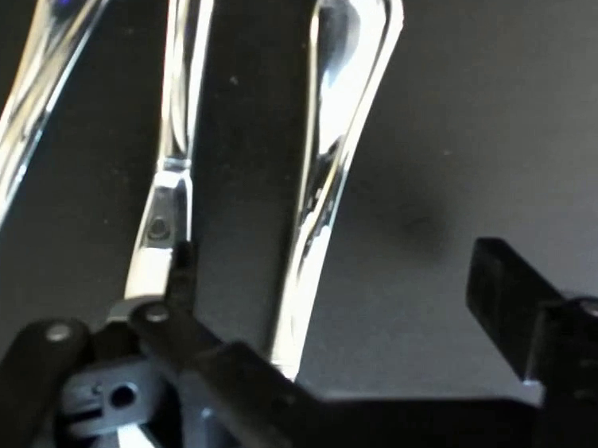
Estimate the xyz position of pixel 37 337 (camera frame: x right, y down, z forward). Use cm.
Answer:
(-4.8, 2.1, 10.3)

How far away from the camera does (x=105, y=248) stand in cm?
16.7

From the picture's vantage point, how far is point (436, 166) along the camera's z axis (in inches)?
6.91

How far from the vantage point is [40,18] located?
0.470 feet

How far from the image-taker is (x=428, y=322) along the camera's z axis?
0.635 ft

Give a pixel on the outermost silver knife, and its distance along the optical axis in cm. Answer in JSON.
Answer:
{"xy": [349, 61], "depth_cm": 16.0}

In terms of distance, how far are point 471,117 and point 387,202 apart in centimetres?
3.3

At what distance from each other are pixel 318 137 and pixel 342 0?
0.120 ft

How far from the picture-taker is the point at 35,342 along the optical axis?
10.3cm

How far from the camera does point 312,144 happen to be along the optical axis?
16.7 centimetres

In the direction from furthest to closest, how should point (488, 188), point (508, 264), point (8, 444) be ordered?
point (488, 188), point (508, 264), point (8, 444)

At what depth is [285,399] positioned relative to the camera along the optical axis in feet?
0.286

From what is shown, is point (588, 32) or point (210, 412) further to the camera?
point (588, 32)

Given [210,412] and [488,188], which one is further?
[488,188]

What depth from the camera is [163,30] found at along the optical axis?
15.0cm

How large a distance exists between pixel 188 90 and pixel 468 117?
8.0 cm

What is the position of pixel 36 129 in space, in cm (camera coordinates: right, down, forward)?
(-7.2, -2.6, 15.2)

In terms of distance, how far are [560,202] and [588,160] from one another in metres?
0.014
